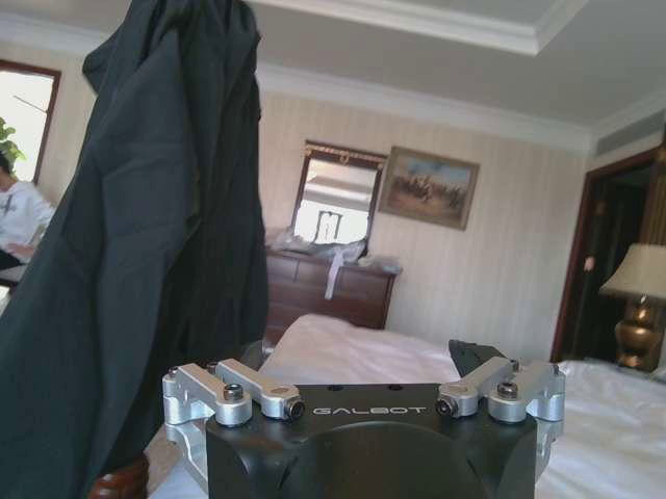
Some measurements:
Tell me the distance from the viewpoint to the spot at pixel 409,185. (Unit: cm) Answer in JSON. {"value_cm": 374}
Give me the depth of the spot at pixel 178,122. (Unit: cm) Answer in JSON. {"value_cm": 50}
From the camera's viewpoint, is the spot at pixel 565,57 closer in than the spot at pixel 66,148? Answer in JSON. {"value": true}
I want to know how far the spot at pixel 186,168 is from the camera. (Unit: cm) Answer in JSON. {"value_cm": 50}
